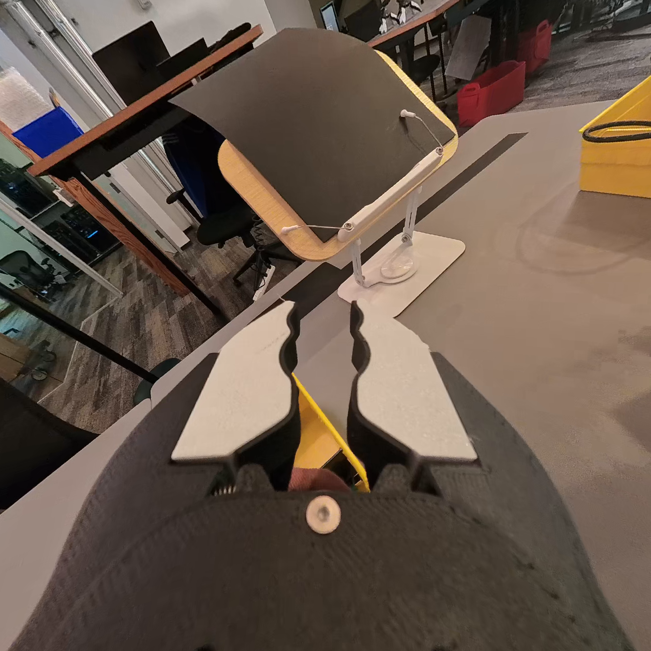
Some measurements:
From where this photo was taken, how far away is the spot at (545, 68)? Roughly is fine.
about 2.6 m
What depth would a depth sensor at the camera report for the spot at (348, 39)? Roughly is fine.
about 0.5 m
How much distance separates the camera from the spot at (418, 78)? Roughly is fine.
about 2.3 m
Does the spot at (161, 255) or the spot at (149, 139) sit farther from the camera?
the spot at (161, 255)
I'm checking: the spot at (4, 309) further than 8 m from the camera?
nope
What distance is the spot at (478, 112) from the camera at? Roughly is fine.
about 2.3 m
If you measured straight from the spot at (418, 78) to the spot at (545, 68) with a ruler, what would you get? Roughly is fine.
about 1.4 m
